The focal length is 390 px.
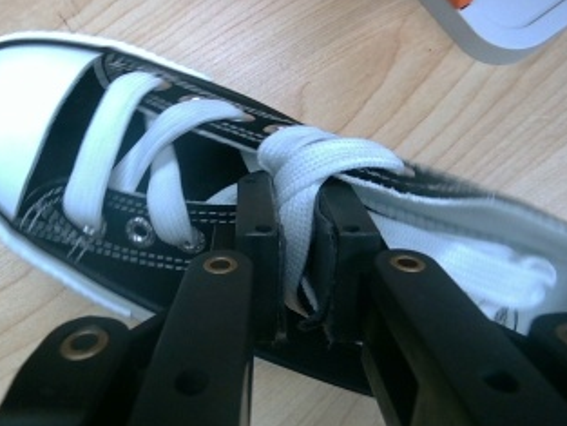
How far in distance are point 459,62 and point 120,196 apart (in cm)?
15.5

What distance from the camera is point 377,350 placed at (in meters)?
0.08

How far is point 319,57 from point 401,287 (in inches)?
5.28

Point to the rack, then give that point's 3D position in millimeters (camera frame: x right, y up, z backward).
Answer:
(513,19), at (101, 86, -178)

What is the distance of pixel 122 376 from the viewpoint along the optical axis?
56 mm

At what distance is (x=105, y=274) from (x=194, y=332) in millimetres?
74

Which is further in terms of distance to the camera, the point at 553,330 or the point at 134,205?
the point at 134,205

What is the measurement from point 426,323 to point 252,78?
141 millimetres

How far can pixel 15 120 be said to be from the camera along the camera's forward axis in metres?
0.14

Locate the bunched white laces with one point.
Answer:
[314, 167]

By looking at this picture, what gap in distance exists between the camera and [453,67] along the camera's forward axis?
0.585 ft

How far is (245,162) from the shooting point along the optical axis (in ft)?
0.46

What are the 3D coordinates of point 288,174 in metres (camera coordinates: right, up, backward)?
(0.001, 0.011, -0.111)

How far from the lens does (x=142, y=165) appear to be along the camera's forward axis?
0.13m

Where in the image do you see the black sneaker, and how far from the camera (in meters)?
(15, 113), 0.139 meters

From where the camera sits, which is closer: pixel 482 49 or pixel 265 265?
pixel 265 265

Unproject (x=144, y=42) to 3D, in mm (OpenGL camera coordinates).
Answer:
(-63, 77, -174)

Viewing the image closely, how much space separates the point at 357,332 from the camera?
89 millimetres

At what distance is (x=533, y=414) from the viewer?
4.7cm

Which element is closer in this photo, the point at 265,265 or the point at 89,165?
the point at 265,265
